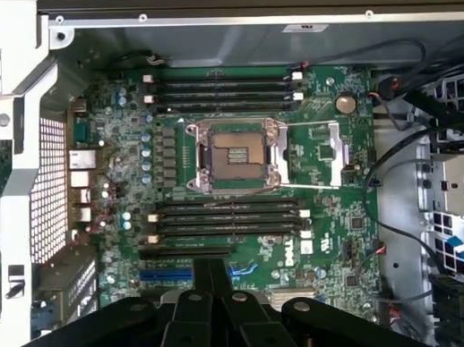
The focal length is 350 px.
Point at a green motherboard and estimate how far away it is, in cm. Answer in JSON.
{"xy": [296, 235], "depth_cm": 35.7}
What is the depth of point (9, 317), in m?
0.202
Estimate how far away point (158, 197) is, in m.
0.357
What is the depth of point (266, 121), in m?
0.360
